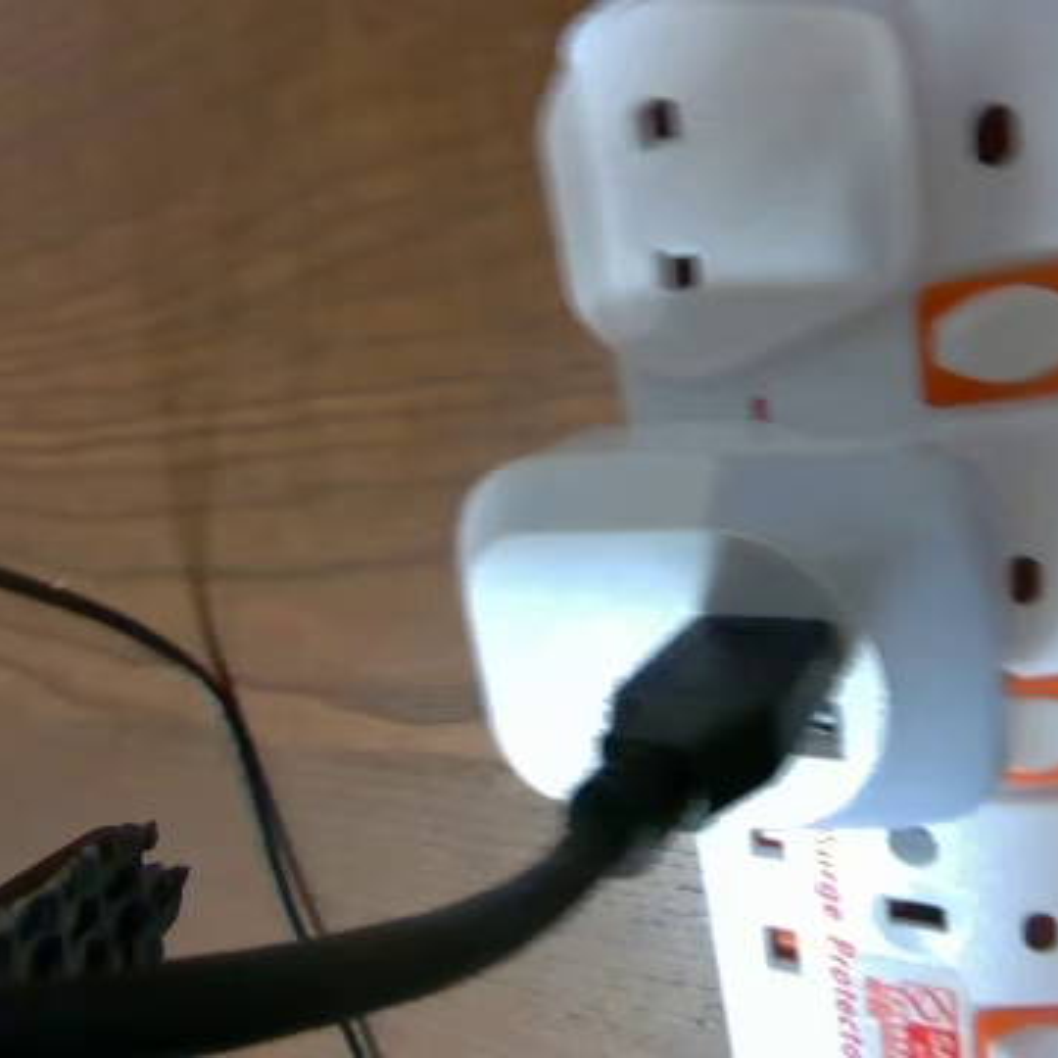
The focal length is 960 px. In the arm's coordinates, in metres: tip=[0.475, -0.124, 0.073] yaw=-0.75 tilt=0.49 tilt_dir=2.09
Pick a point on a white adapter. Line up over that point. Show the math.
White adapter: at (650, 527)
Where the gripper would land: (814, 606)
Gap right in the image ≈ -0.004 m
Gap up in the image ≈ 0.029 m
Image right, in the arm's axes = (cos(yaw), sin(yaw)) = (cos(-0.75), sin(-0.75)) = (0.732, -0.682)
Image up, in the arm's axes = (-sin(yaw), cos(yaw)) = (0.682, 0.732)
Move = gap right · image right + gap up · image up = -0.004 · (0.732, -0.682) + 0.029 · (0.682, 0.732) = (0.017, 0.024) m
New position = tip + move = (0.475, -0.124) + (0.017, 0.024) = (0.492, -0.100) m
Distance to move = √(0.017² + 0.024²) = 0.029 m
Already lined up (within 0.02 m)? 0.029 ≥ 0.02, so no
